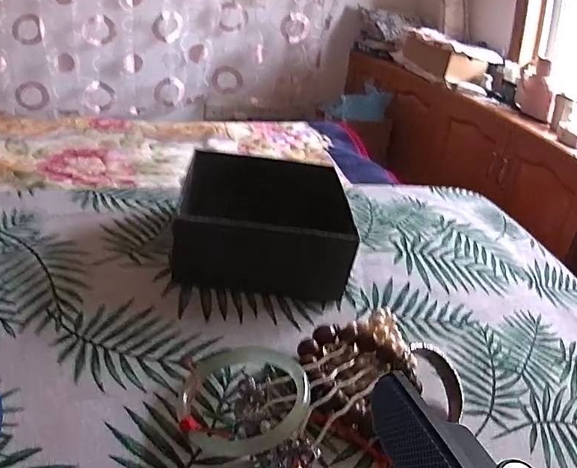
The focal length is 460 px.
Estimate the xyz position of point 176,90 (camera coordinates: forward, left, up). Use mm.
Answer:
(2086, 514, 694)

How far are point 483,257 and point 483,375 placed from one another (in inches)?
6.93

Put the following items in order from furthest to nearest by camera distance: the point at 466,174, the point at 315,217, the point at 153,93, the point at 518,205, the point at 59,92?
1. the point at 153,93
2. the point at 59,92
3. the point at 466,174
4. the point at 518,205
5. the point at 315,217

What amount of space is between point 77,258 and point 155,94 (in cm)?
191.5

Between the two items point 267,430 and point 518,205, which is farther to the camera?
point 518,205

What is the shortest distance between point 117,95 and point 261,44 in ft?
2.409

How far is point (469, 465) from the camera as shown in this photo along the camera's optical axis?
76 mm

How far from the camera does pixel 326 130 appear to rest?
5.331ft

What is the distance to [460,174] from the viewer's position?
5.603 ft

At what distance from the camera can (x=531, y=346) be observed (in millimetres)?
337

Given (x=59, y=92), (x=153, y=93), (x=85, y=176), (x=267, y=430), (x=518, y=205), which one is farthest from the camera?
(x=153, y=93)

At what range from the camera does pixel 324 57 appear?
2249mm

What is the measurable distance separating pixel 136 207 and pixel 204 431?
24.6 centimetres

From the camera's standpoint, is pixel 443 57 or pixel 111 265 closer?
pixel 111 265

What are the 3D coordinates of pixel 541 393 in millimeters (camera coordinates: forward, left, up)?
(292, -196, -113)

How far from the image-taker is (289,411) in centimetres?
23.0

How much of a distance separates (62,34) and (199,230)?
192.1 cm

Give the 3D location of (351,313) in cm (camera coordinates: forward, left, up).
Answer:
(33.3, -4.7, -5.7)

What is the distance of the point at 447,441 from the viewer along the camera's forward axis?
0.084 m

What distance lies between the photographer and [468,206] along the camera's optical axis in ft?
1.804

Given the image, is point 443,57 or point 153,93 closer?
point 443,57

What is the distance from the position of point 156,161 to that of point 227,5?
115.2 cm

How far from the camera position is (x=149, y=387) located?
24.1 centimetres
